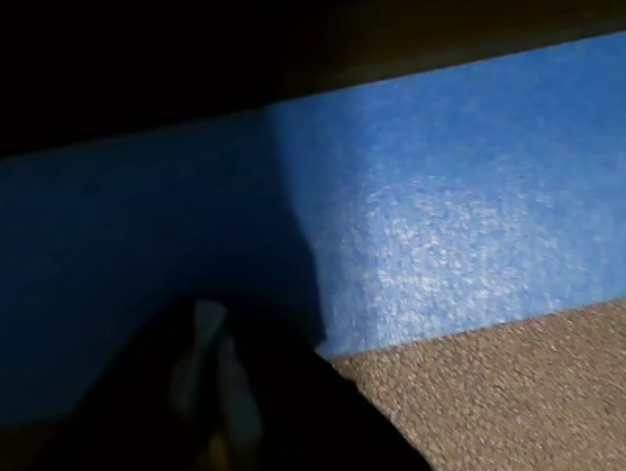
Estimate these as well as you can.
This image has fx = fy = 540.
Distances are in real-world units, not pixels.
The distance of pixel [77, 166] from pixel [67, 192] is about 0.2 in.
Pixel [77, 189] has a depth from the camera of 3.6 in.
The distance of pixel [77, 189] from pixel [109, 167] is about 0.3 in.
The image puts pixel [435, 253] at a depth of 4.0 in.
